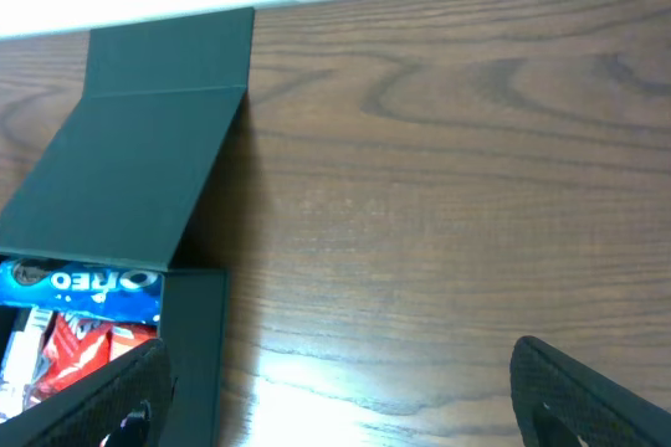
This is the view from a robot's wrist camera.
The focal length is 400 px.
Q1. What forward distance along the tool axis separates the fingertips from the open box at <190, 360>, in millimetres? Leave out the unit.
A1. 166

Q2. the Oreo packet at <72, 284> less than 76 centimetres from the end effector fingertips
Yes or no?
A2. Yes

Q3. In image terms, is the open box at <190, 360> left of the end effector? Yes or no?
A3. Yes

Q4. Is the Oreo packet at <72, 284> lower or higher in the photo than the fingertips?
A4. Higher

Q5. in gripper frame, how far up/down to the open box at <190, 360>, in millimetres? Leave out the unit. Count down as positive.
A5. 157

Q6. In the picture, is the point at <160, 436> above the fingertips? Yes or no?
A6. No

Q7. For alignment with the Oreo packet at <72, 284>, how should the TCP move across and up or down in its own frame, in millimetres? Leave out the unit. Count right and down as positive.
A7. (-211, 107)

